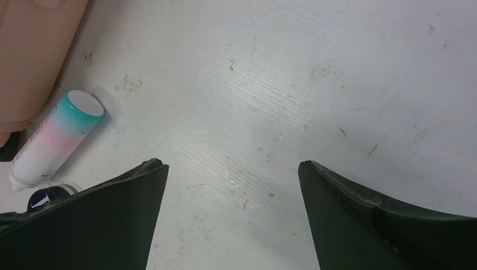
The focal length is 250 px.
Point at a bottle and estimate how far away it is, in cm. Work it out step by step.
Location: (53, 140)
Opposite edges: (38, 128), (68, 157)
Size in pixels = √((68 − 38)² + (157 − 128)²) = 42 px
Actual size ≈ 4.4 cm
Depth = focal length × actual size / size in pixels = 250 × 4.4 / 42 = 26.2 cm
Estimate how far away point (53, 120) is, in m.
0.259
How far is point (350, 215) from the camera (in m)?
0.085
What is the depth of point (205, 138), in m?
0.258
